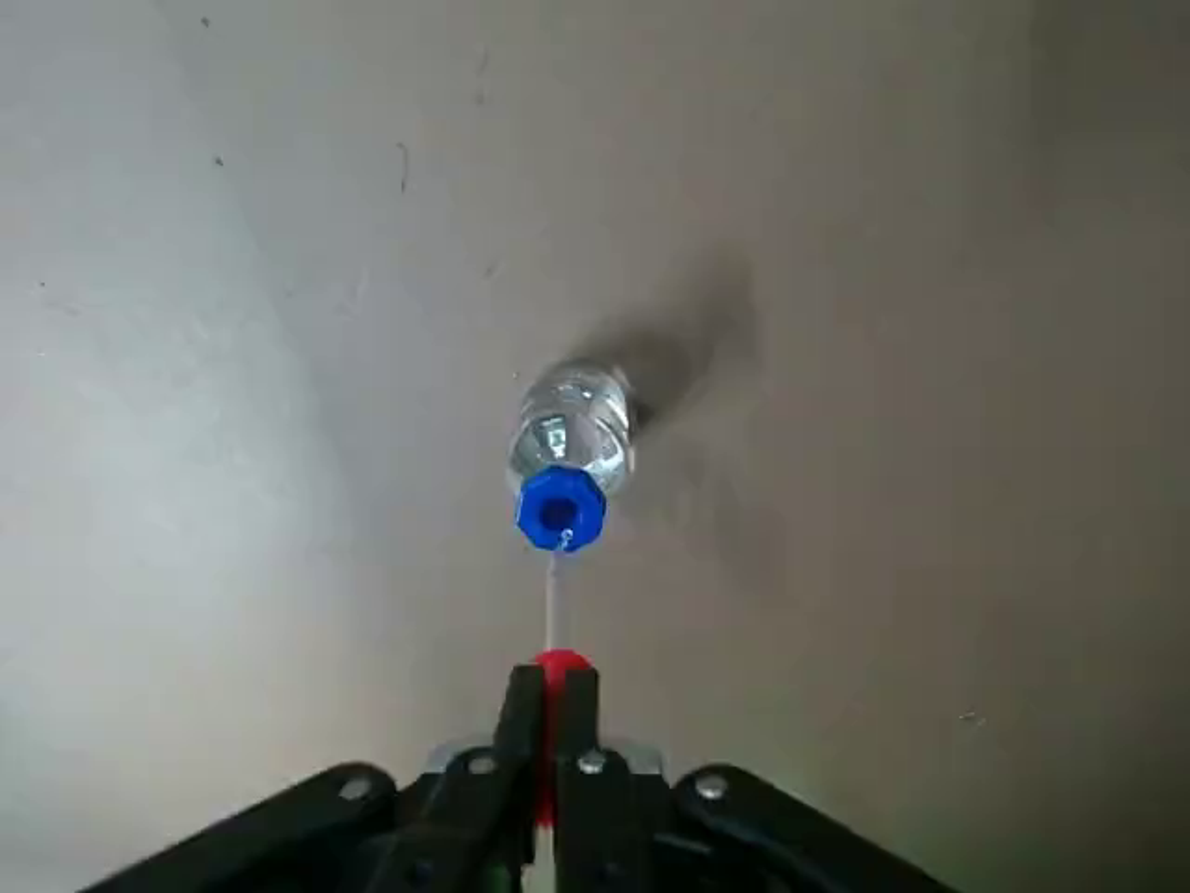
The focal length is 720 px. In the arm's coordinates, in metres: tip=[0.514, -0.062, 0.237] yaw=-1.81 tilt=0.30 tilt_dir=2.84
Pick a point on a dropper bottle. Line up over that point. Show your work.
Dropper bottle: at (571, 436)
Where the gripper would land: (588, 394)
Offset right in the image ≈ -0.006 m
Offset up in the image ≈ -0.008 m
Image right, in the arm's axes = (cos(yaw), sin(yaw)) = (cos(-1.81), sin(-1.81)) = (-0.237, -0.972)
Image up, in the arm's axes = (-sin(yaw), cos(yaw)) = (0.972, -0.237)
Move = offset right × image right + offset up × image up = -0.006 × (-0.237, -0.972) + (-0.008) × (0.972, -0.237) = (-0.006, 0.008) m
Goal = tip + move = (0.514, -0.062) + (-0.006, 0.008) = (0.508, -0.054) m
Distance to move = √((-0.006)² + 0.008²) = 0.010 m
Lined up before the move (within 0.02 m)? 0.010 < 0.02, so yes
